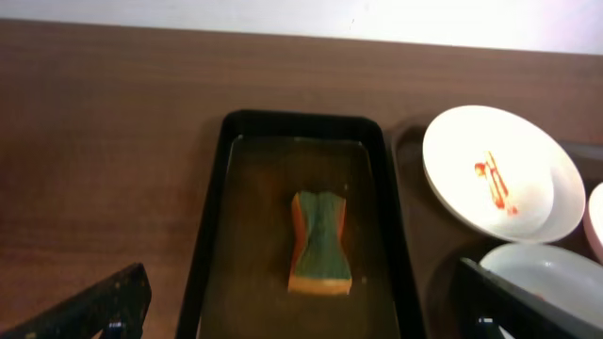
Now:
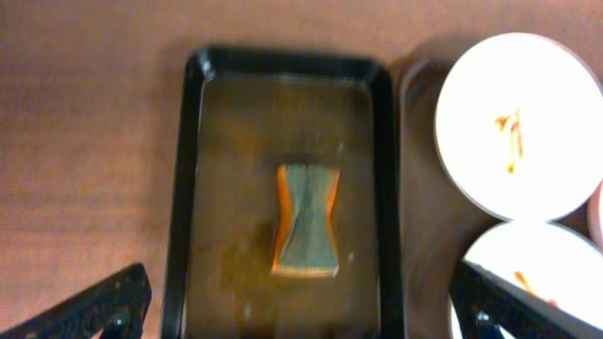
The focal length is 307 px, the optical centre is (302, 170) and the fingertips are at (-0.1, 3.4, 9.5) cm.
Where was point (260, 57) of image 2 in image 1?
[279, 122]
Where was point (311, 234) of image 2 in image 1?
[324, 247]
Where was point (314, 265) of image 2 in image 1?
[328, 274]
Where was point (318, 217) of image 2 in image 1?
[330, 233]
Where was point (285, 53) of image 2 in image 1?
[298, 117]
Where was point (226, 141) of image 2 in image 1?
[249, 182]
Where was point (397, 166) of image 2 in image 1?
[396, 195]
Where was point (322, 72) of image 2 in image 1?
[327, 133]
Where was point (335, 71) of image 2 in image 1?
[338, 133]
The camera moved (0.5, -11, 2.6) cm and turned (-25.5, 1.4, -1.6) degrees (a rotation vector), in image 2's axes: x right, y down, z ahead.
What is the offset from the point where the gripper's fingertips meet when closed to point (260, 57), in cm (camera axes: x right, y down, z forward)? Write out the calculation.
Same point in image 1: (279, 122)
Lens distortion: small
Corrected for the turn = (279, 122) rotated by (25.5, -1.4, 1.6) degrees = (270, -41)
Disparity in y = -41 − 57 = -98 px
Pixels from centre = -41 − 170 = -211 px
Depth = (focal length × move down − pixels from centre × move ahead) / disparity = (307 × (-11) − (-211) × 2.6) / (-98) = (-3377 − (-548.6)) / (-98) = -2828.4 / (-98) = 28.9 cm
Right of the camera = (x − centre x) × depth / focal length = (260 − 302) × 28.9 / 307 = -4.0 cm
Down from the camera = (y − centre y) × depth / focal length = (57 − 170) × 28.9 / 307 = -10.6 cm
Offset = (right, down, depth) − fingertips = (-4.0, -10.6, 28.9) − (-0.1, 3.4, 9.5) = (-3.9, -14.0, 19.4) cm
Between the fingers? no
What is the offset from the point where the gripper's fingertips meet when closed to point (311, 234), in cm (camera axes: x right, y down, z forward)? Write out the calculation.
Same point in image 1: (324, 247)
Lens distortion: small
Corrected for the turn = (324, 247) rotated by (25.5, -1.4, 1.6) degrees = (316, 108)
Disparity in y = 108 − 234 = -126 px
Pixels from centre = 108 − 170 = -62 px
Depth = (focal length × move down − pixels from centre × move ahead) / disparity = (307 × (-11) − (-62) × 2.6) / (-126) = (-3377 − (-161.2)) / (-126) = -3215.8 / (-126) = 25.5 cm
Right of the camera = (x − centre x) × depth / focal length = (311 − 302) × 25.5 / 307 = 0.7 cm
Down from the camera = (y − centre y) × depth / focal length = (234 − 170) × 25.5 / 307 = 5.3 cm
Offset = (right, down, depth) − fingertips = (0.7, 5.3, 25.5) − (-0.1, 3.4, 9.5) = (0.8, 1.9, 16.0) cm
Between the fingers? no
